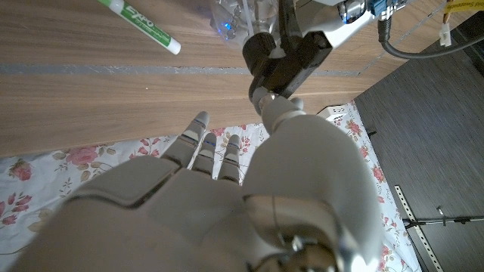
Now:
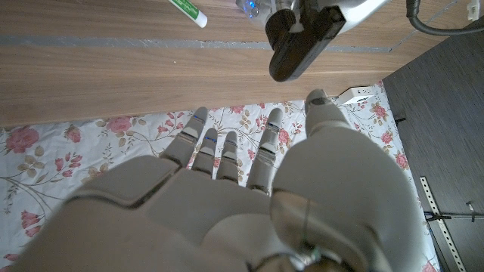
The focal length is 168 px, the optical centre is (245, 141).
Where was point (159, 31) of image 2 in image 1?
[127, 57]
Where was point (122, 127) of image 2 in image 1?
[87, 158]
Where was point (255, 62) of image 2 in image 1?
[234, 86]
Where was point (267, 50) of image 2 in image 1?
[245, 75]
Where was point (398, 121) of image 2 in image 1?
[370, 134]
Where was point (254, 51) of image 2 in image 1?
[232, 76]
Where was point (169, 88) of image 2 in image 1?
[141, 115]
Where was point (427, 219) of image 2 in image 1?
[406, 226]
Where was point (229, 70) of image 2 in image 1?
[207, 95]
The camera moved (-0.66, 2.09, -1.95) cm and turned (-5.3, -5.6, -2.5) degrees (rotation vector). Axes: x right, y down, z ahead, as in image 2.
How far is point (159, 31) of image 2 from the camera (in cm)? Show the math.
Match in image 1: (127, 57)
Lens distortion: small, but non-square pixels can throw off triangulation
Depth ≈ 28.6 cm
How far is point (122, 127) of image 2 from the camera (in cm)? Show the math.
Match in image 1: (87, 158)
Lens distortion: small
Corrected for the turn = (87, 158) rotated by (5.3, 5.6, 2.5) degrees = (116, 136)
Parallax in y = 136 − 127 = 9 px, too small to triangulate
Depth ≈ 49.8 cm
